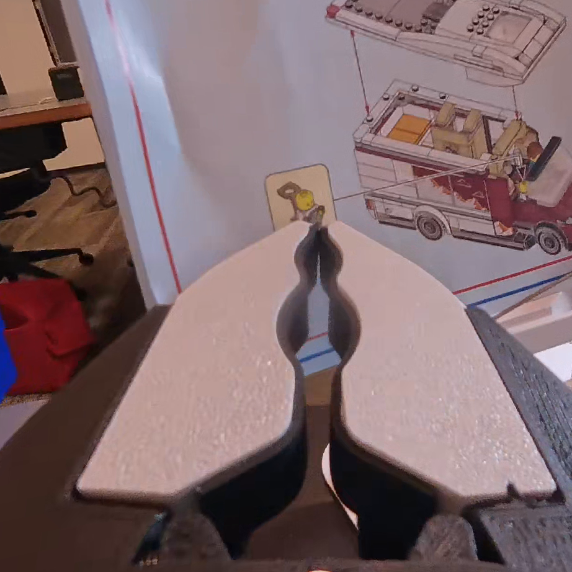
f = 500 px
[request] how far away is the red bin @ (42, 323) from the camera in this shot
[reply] 167.2 centimeters.
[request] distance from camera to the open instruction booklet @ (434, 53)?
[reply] 15.2 centimeters.
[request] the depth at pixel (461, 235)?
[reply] 16.3 centimeters.
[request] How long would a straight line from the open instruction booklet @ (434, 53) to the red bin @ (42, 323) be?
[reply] 173.6 centimeters.
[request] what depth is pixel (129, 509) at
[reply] 6.5 centimeters.
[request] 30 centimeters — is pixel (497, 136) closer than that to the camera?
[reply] Yes.
